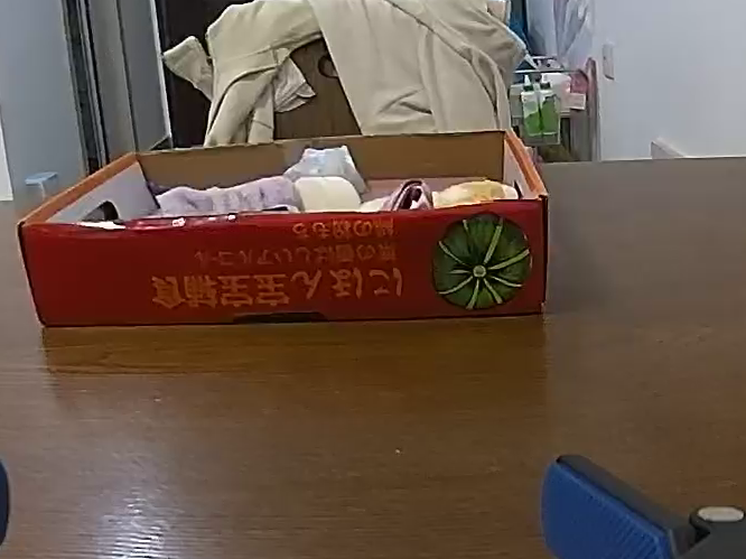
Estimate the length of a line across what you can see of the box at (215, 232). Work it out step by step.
True size ~ 32.6 cm
Endpoints: (20, 238), (547, 223)
Size in the image = sqrt((547 - 20)**2 + (238 - 223)**2) = 527 px
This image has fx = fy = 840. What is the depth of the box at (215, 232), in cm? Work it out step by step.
Distance = focal length * true size / size in the image = 840 * 32.6 / 527 = 52.0 cm
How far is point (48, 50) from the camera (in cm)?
341.9
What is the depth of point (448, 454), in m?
0.350
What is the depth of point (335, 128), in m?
1.352
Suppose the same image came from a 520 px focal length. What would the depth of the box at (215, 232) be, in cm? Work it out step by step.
Distance = focal length * true size / size in the image = 520 * 32.6 / 527 = 32.2 cm
